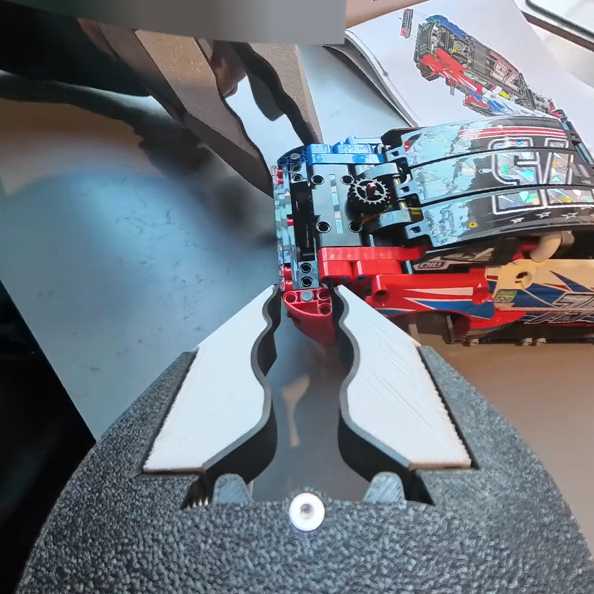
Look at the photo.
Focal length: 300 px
<question>For pixel (x=514, y=291) and pixel (x=312, y=134), which is farther from the camera?
A. pixel (x=312, y=134)
B. pixel (x=514, y=291)</question>
<answer>A</answer>
<question>Pixel (x=224, y=588) closer than 20 mm to the lens?
A. Yes
B. No</question>
<answer>B</answer>
<question>Could you estimate how far pixel (x=2, y=327) is from the camera?
A. 365 mm
B. 690 mm
C. 194 mm
D. 103 mm</question>
<answer>C</answer>
<question>Depth check: which is nearer the camera, pixel (x=273, y=349) or pixel (x=463, y=54)?
A. pixel (x=463, y=54)
B. pixel (x=273, y=349)</question>
<answer>B</answer>
<question>So how far away from us is pixel (x=296, y=77) in this picture?
A. 387 mm
B. 184 mm</question>
<answer>B</answer>
